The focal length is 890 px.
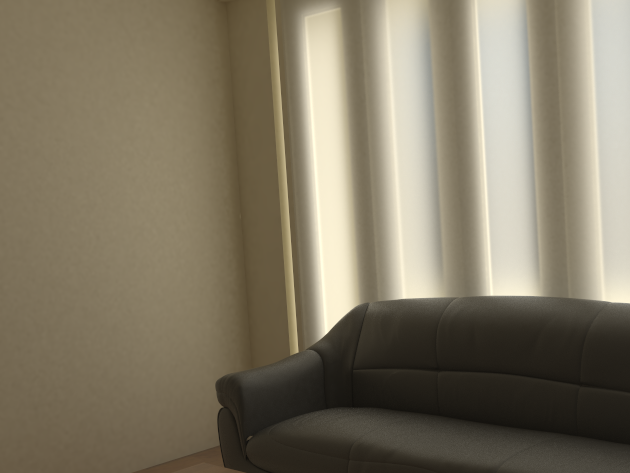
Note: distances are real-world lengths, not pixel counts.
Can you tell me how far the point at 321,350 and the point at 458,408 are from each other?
2.64 ft

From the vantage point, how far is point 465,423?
352cm

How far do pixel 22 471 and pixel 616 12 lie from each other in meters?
3.43

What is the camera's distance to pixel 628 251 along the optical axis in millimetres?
3625

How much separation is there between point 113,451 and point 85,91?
1.89 meters

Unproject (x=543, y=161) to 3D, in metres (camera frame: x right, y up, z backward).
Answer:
(1.00, 0.33, -3.87)

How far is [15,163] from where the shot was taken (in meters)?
4.35

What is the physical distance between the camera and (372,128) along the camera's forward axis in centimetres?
455

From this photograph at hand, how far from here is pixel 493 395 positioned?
142 inches

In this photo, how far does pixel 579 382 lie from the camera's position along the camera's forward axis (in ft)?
11.0

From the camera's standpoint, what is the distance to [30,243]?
4.39 metres

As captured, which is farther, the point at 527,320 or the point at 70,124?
the point at 70,124

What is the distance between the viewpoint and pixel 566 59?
12.3ft

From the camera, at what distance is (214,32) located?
5.24 meters

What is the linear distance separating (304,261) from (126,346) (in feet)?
3.51

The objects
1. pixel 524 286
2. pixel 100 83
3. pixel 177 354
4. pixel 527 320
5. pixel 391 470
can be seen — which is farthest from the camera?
pixel 177 354

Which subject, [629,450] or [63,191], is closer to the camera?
[629,450]

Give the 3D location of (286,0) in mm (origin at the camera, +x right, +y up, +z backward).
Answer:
(-155, 1298, -4919)

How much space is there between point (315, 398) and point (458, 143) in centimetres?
138

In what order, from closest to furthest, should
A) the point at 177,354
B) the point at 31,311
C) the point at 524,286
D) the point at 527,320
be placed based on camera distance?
the point at 527,320 < the point at 524,286 < the point at 31,311 < the point at 177,354

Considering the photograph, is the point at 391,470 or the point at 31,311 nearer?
the point at 391,470

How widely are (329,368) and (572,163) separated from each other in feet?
4.81

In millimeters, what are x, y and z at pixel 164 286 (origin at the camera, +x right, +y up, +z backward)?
(-834, -278, -4946)
